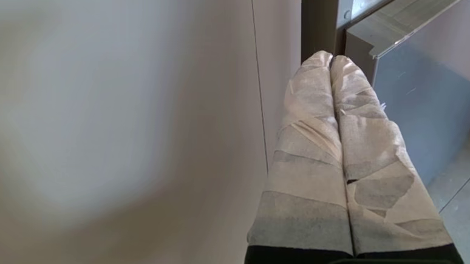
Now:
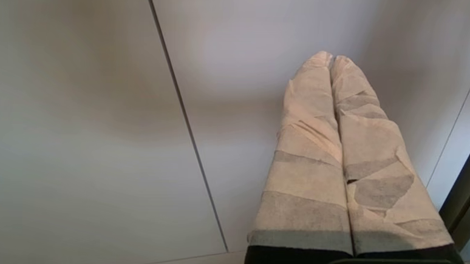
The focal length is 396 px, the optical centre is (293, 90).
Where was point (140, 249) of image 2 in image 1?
out of view
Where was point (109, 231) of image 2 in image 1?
out of view
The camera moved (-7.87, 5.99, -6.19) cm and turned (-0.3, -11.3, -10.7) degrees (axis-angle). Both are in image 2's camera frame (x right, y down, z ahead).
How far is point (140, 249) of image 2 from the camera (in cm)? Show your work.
Match in image 1: out of view, so can't triangulate
Depth by eye ≈ 85.5 cm
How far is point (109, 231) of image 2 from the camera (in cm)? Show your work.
Match in image 1: out of view, so can't triangulate
Depth by eye ≈ 77.8 cm
